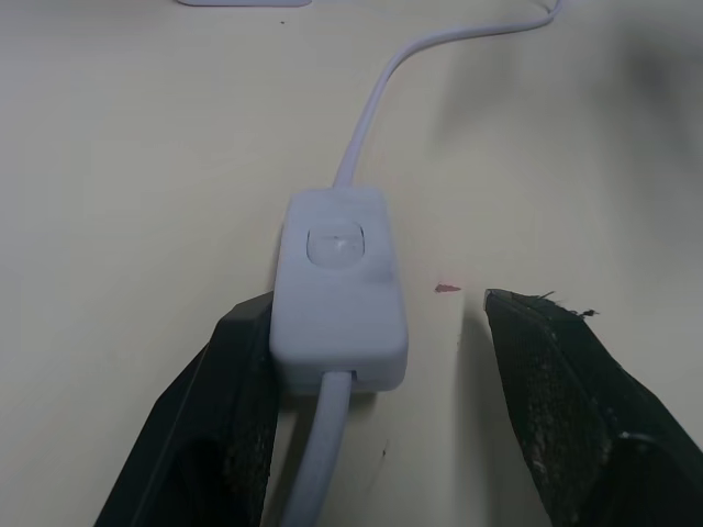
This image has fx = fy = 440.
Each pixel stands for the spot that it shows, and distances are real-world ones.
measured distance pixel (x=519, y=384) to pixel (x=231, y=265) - 7cm.
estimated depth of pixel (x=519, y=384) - 9cm.
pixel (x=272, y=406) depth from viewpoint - 8cm.
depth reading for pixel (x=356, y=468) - 9cm.
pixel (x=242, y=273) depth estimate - 11cm.
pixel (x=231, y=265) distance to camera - 11cm.
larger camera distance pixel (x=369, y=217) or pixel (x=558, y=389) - Pixel (x=369, y=217).
